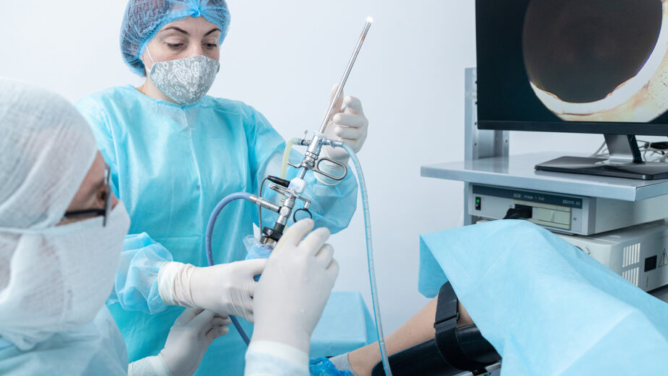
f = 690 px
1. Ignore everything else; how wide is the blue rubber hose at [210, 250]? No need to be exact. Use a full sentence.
The blue rubber hose at [210, 250] has a width of 1 centimetre.
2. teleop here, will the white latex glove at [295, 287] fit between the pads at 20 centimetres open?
yes
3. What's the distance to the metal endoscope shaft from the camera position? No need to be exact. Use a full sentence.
Judging by eye, the metal endoscope shaft is 109 centimetres from the camera.
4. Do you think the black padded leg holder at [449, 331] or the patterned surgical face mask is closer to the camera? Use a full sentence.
Of the patterned surgical face mask and the black padded leg holder at [449, 331], the one nearer the lens is the black padded leg holder.
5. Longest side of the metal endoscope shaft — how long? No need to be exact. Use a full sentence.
A ruler laid along the metal endoscope shaft would read about 21 centimetres.
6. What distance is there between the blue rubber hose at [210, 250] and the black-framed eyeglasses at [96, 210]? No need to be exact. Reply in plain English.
Straight-line distance, the blue rubber hose at [210, 250] to the black-framed eyeglasses at [96, 210]: 37 centimetres.
